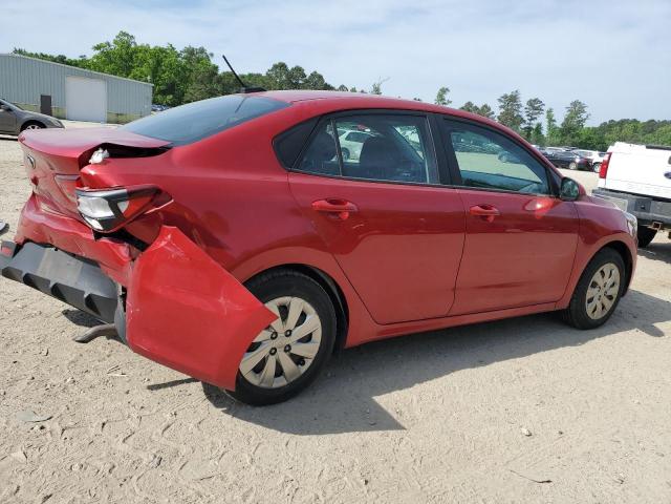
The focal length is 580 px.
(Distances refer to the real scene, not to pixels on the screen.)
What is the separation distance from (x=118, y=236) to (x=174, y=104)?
82550 mm

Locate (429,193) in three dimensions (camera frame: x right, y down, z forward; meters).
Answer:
(0.58, -0.36, 3.56)

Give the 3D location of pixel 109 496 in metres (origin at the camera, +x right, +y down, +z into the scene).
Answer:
(-0.91, 0.98, 2.34)

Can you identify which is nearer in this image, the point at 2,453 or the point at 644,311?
the point at 2,453

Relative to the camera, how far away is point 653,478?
9.32ft

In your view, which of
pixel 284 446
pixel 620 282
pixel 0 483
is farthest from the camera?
pixel 620 282

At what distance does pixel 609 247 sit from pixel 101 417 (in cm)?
408

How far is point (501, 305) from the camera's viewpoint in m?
4.12

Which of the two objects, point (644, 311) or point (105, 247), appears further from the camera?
point (644, 311)

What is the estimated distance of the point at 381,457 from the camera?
2785 mm

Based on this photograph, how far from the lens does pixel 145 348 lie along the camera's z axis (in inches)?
106

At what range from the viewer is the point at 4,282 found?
14.9 ft

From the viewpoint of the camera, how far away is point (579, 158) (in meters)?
37.9

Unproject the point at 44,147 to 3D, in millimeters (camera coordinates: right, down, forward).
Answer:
(-1536, -551, 3059)

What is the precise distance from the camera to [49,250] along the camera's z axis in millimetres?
3305

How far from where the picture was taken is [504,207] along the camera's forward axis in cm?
392

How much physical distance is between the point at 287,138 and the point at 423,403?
1.68m

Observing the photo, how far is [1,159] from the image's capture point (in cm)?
1202

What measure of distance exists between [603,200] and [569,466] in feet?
9.17

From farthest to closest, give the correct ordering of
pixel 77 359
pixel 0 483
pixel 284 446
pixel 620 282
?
pixel 620 282
pixel 77 359
pixel 284 446
pixel 0 483

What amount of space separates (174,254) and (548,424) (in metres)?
2.24

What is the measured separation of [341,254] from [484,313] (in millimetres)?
1405

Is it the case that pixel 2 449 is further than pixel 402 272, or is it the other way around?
pixel 402 272
